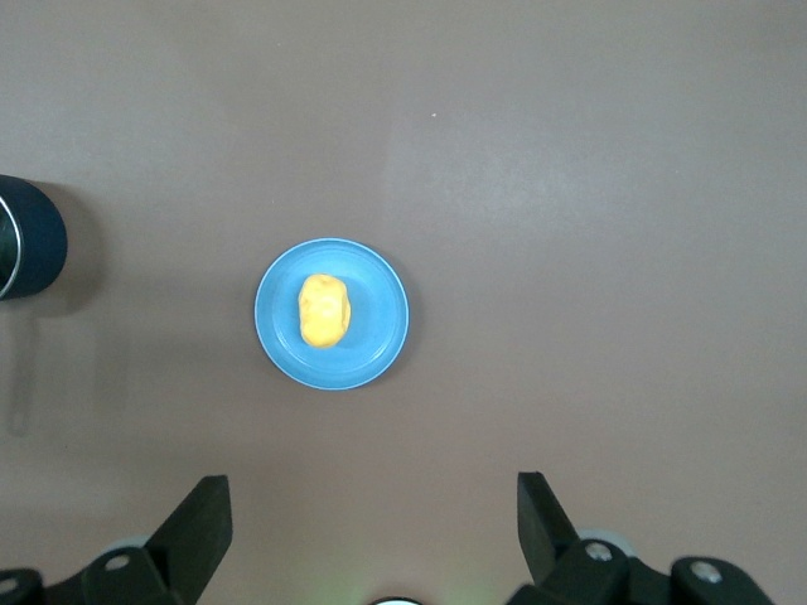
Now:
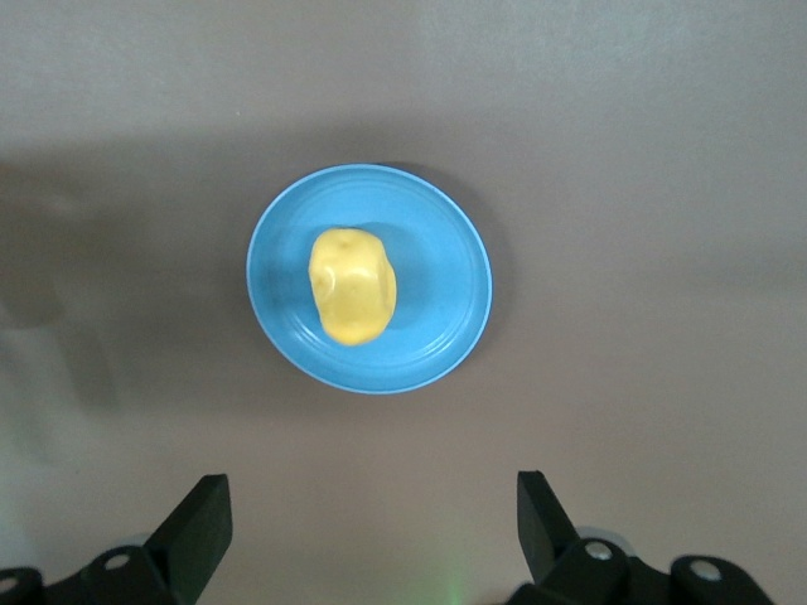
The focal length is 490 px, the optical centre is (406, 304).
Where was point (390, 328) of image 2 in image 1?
[341, 345]
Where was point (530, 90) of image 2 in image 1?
[439, 214]
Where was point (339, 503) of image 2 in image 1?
[281, 488]
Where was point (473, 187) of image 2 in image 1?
[403, 262]
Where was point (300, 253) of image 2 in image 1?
[293, 288]
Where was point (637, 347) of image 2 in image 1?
[495, 374]
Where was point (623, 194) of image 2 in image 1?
[487, 277]
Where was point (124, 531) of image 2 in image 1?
[88, 510]
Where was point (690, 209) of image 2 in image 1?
[523, 290]
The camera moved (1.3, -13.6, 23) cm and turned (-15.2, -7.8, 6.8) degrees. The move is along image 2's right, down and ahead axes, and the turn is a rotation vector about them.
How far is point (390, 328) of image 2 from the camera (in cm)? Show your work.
In image 1: (341, 345)
Lens distortion: small
Without the rotation = (341, 345) rotated by (15.2, 7.8, -6.8) degrees = (405, 218)
Shift in y = 218 - 328 = -110 px
Pixels from centre = 218 - 304 = -86 px
Depth = (focal length * move down - pixels from centre * move ahead) / shift = (490 * (-13.6) - (-86) * 23) / (-110) = (-6664 - (-1978)) / (-110) = -4686 / (-110) = 42.6 cm
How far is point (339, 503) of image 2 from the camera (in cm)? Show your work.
In image 1: (281, 488)
Lens distortion: small
Without the rotation = (281, 488) rotated by (15.2, 7.8, -6.8) degrees = (369, 356)
Shift in y = 356 - 503 = -147 px
Pixels from centre = 356 - 304 = 52 px
Depth = (focal length * move down - pixels from centre * move ahead) / shift = (490 * (-13.6) - 52 * 23) / (-147) = (-6664 - 1196) / (-147) = -7860 / (-147) = 53.5 cm
